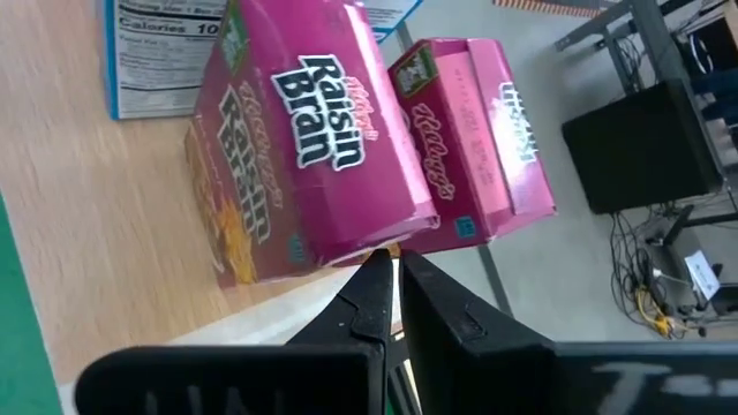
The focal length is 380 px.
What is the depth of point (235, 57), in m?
0.11
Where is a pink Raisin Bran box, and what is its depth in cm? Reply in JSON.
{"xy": [452, 78], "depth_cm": 12.4}
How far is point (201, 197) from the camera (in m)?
0.18
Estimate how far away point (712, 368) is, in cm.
3.4
